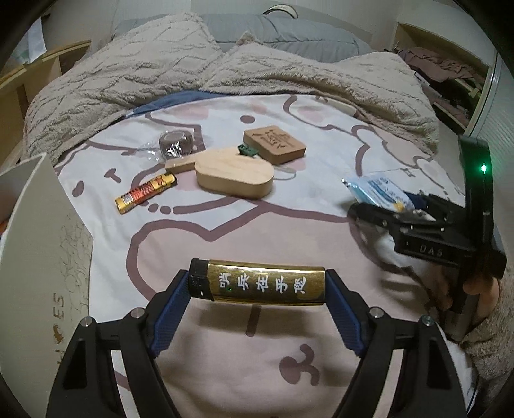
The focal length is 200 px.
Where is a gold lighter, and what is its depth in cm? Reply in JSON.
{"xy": [213, 279], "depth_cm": 10.6}
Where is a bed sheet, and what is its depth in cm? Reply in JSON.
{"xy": [233, 360], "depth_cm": 12.0}
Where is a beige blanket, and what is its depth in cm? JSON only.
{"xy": [161, 68], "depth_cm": 35.0}
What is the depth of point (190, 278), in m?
0.10
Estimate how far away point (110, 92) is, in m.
0.27
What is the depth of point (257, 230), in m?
0.19
